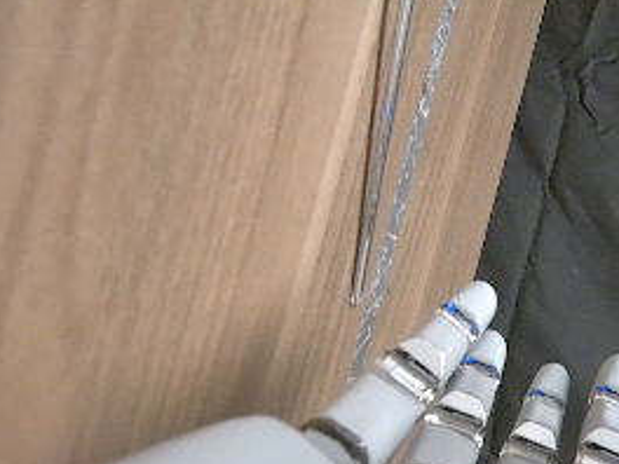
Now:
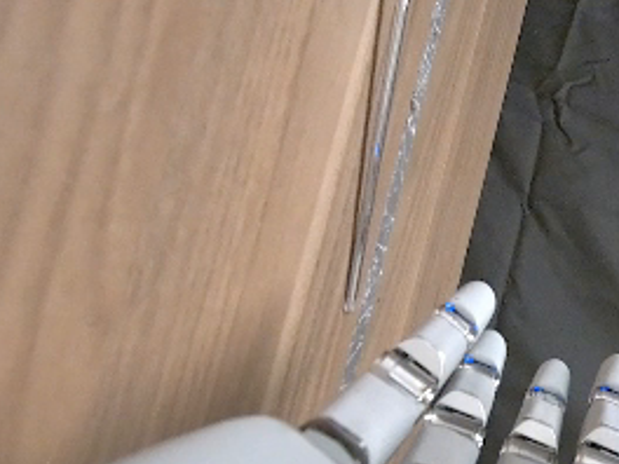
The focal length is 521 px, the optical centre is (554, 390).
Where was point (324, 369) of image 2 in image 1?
[330, 363]
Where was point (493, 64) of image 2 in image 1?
[515, 40]
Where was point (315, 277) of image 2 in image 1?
[317, 271]
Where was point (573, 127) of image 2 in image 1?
[598, 107]
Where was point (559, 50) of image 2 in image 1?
[585, 24]
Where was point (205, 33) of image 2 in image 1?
[183, 21]
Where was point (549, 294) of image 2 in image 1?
[569, 280]
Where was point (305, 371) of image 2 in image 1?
[310, 367]
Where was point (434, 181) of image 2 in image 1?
[450, 165]
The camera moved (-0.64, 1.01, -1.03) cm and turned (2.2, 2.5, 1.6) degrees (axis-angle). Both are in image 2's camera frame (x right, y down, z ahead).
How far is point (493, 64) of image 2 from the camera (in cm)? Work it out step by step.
In image 1: (515, 40)
Lens distortion: small, but non-square pixels can throw off triangulation
Depth by eye ≈ 47.4 cm
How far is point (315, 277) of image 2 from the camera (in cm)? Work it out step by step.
In image 1: (317, 271)
Lens distortion: small, but non-square pixels can throw off triangulation
Depth by eye ≈ 22.3 cm
